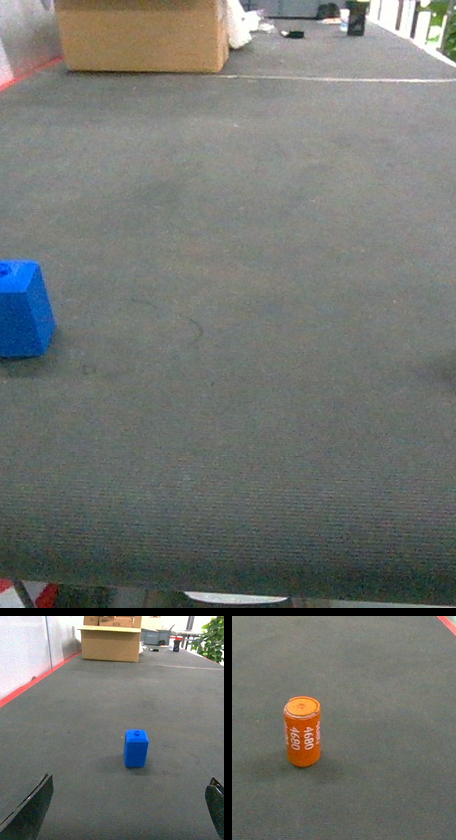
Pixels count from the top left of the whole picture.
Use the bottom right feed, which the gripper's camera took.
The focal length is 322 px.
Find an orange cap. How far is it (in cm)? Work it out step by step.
Location: (303, 732)
Endpoints: (302, 696), (302, 767)
Apparent size = 767 - 696 = 71 px
Real size ≈ 9.0 cm
Distance from the camera = focal length * real size / apparent size = 322 * 9.0 / 71 = 40.8 cm
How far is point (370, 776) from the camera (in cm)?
39.8
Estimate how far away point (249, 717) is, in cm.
51.3
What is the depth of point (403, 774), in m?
0.401
